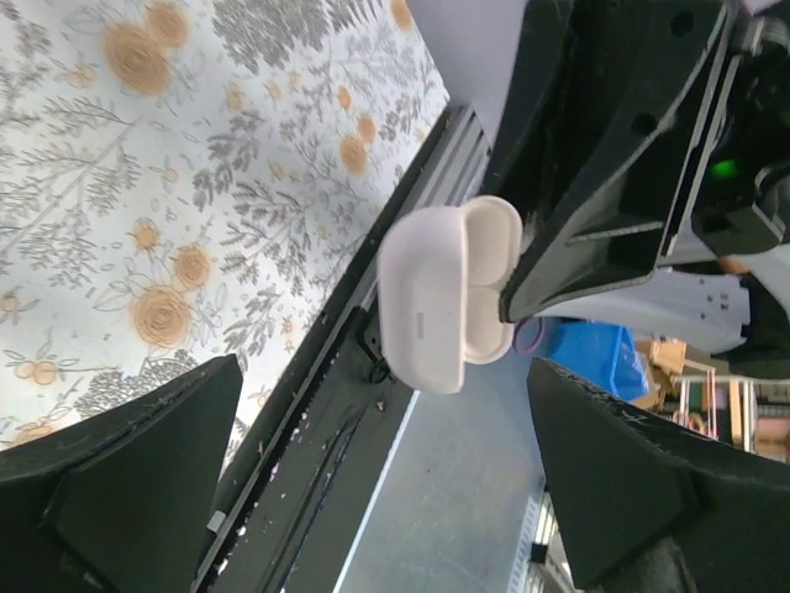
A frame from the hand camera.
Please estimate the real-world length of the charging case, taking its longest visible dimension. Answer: 6.2 cm.
